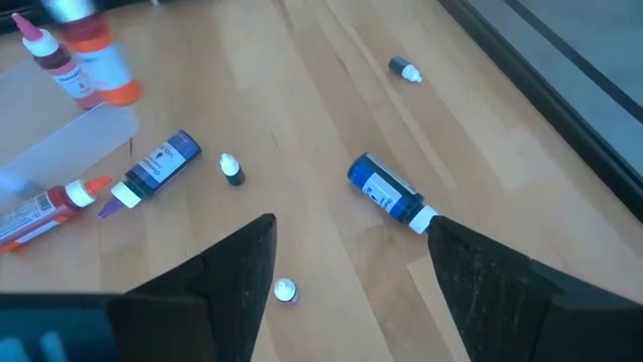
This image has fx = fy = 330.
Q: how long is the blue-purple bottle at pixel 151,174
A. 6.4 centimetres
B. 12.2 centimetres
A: B.
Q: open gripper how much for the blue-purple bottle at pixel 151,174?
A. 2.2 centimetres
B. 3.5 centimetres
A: B.
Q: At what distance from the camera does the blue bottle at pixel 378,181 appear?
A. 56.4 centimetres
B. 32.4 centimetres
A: B.
